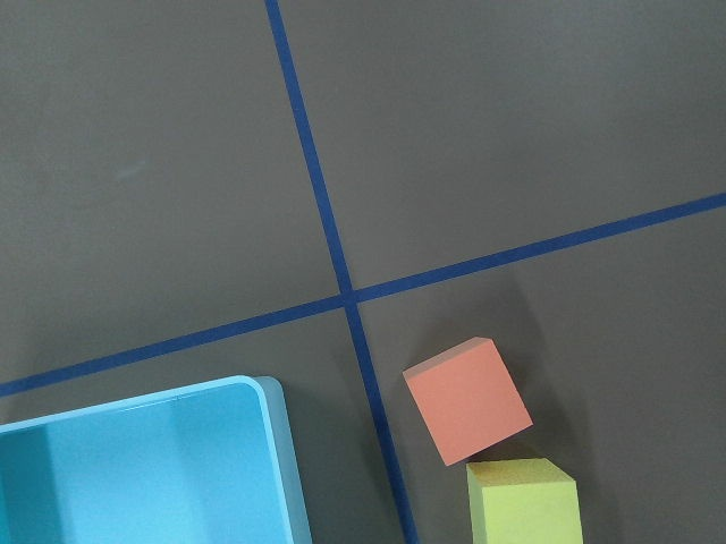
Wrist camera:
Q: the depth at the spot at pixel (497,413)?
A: roughly 34.0cm
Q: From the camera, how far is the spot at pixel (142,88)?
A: roughly 42.6cm
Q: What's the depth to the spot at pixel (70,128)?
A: roughly 42.5cm
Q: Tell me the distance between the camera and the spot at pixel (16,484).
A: roughly 39.9cm
